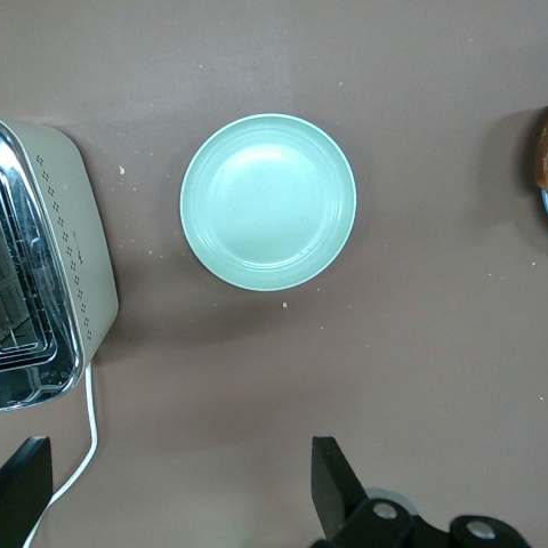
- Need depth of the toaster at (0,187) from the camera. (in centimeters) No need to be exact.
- Approximately 34 cm
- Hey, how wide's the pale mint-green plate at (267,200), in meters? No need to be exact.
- Approximately 0.20 m
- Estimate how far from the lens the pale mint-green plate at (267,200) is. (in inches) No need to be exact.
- Approximately 20 in
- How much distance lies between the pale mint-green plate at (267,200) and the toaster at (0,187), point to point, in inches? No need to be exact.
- Approximately 11 in
